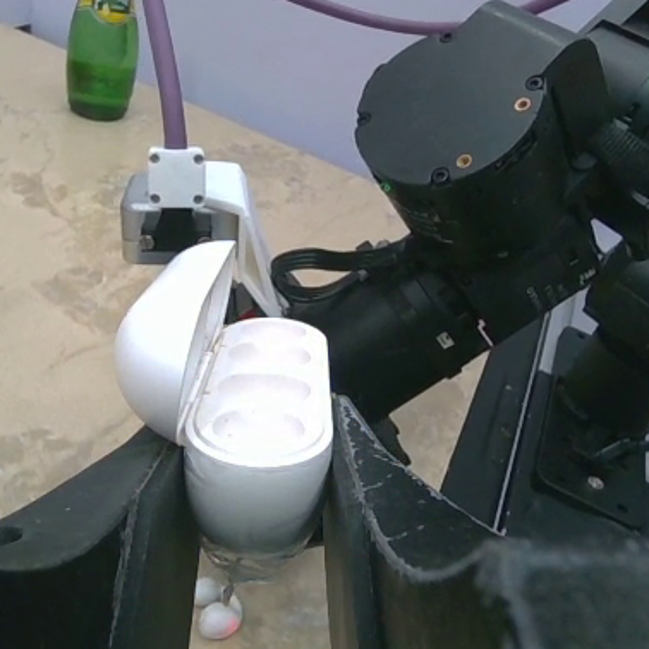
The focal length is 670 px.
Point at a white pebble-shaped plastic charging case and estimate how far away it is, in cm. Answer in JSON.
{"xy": [239, 392], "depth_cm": 11.4}
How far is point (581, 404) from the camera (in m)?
0.467
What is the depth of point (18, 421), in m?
0.360
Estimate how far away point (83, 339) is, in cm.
42.4
